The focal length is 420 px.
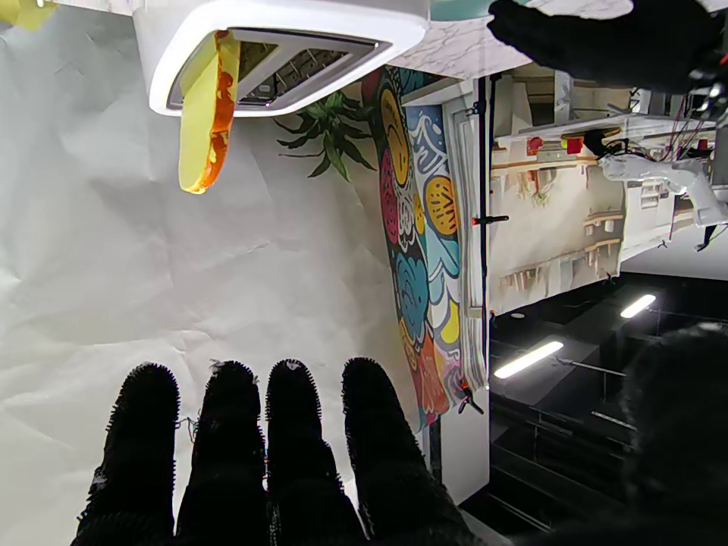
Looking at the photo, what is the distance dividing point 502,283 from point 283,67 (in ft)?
8.870

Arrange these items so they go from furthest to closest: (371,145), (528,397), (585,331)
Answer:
(585,331)
(528,397)
(371,145)

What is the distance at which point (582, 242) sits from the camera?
3460 millimetres

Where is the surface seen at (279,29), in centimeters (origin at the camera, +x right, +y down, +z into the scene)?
(-4.2, -11.9, 19.9)

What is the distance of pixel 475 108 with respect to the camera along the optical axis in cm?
139.4

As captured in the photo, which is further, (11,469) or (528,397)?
(528,397)

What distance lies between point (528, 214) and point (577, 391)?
2.268 m

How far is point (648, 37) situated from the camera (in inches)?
14.08

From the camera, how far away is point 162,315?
769mm

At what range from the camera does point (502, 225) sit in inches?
108.56

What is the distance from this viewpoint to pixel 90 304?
2.321 ft

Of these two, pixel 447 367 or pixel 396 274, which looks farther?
pixel 447 367

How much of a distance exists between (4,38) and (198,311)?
56.2 cm

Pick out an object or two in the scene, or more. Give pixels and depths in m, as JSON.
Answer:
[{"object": "orange-brown crust", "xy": [218, 114], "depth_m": 0.228}]

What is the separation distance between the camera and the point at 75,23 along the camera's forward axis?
0.714 metres

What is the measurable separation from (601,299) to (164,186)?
535.5 cm

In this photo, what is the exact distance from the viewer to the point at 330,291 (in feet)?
3.347

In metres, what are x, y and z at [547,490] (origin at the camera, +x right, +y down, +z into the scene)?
(1.250, 1.498, 3.005)
